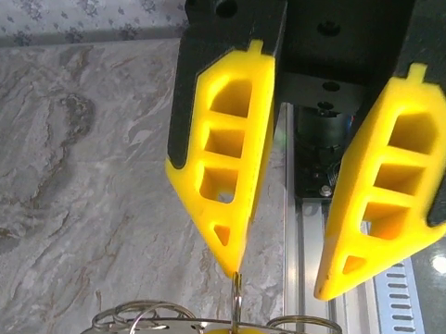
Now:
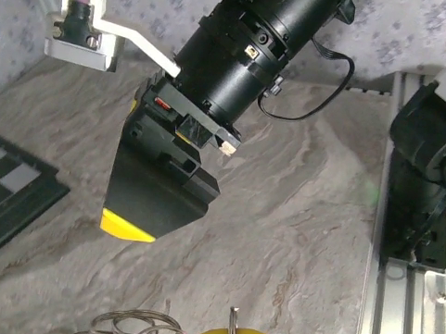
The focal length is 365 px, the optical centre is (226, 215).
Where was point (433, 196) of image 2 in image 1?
[334, 130]
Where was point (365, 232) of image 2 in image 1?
[279, 179]
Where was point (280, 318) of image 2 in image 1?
[210, 282]
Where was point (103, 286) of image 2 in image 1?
[29, 294]
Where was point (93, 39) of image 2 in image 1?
out of view
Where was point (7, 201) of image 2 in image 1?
out of view
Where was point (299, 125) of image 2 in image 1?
hidden
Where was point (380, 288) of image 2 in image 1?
[300, 229]
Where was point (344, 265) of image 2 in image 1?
[263, 215]
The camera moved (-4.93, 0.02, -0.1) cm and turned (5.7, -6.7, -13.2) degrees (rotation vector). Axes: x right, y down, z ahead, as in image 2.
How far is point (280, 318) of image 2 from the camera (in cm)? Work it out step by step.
Match in image 1: (210, 282)
Lens distortion: small
With the camera's turn undone = (210, 282) rotated by (-5.7, 6.7, 13.2) degrees = (233, 319)
Parallax in x = 233 − 280 = -47 px
Pixels from centre = 233 − 226 = 7 px
Depth = (focal length × move right − pixels from centre × move ahead) / parallax = (365 × (-4.93) − 7 × (-0.1)) / (-47) = (-1799.45 − (-0.7)) / (-47) = -1798.75 / (-47) = 38.3 cm
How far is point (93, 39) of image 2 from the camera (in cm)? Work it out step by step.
Match in image 1: out of view, so can't triangulate
Depth ≈ 19.9 cm
